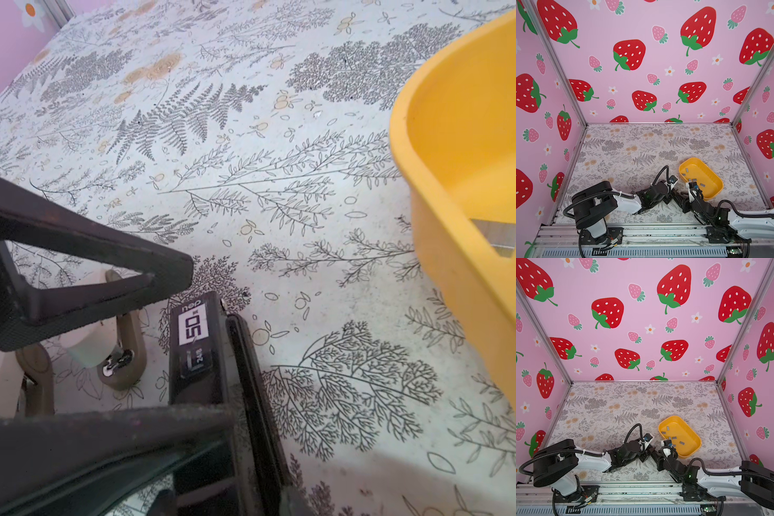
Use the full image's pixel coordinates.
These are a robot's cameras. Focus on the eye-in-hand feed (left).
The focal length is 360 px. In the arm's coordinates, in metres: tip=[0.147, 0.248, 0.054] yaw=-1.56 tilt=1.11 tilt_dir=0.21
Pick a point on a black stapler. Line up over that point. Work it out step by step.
Black stapler: pixel (195, 352)
Where the gripper would land: (225, 511)
Error right in the picture ≈ -0.016 m
Error up in the picture ≈ 0.052 m
Picture right, in the arm's axes = (cos(yaw), sin(yaw)) = (cos(-1.56), sin(-1.56)) = (0.011, -1.000)
Picture up, in the arm's axes = (-sin(yaw), cos(yaw)) = (1.000, 0.011)
Move = error right × picture right + error up × picture up = -0.016 × (0.011, -1.000) + 0.052 × (1.000, 0.011) = (0.052, 0.017) m
New position = tip + move = (0.147, 0.248) + (0.052, 0.017) = (0.199, 0.265) m
Length of the move = √(0.052² + 0.017²) = 0.055 m
Lined up before the move (within 0.02 m)? 0.055 ≥ 0.02, so no
